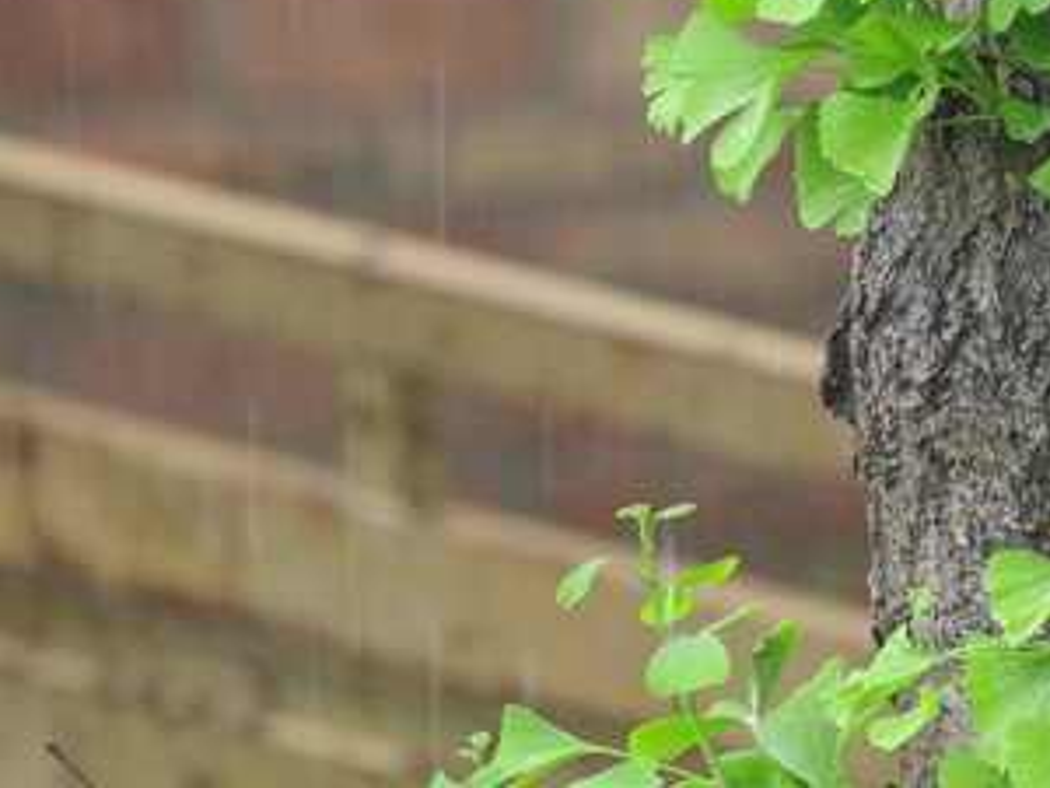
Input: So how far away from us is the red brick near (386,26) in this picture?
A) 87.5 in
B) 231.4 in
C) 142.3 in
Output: C) 142.3 in
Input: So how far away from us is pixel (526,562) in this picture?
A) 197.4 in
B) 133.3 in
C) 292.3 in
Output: B) 133.3 in
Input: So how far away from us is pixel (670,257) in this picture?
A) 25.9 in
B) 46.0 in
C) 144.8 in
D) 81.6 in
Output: C) 144.8 in
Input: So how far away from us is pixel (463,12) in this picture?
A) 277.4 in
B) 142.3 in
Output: B) 142.3 in
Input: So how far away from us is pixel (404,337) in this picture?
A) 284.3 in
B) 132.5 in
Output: B) 132.5 in
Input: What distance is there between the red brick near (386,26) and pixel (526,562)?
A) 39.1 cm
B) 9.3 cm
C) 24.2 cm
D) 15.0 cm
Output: A) 39.1 cm
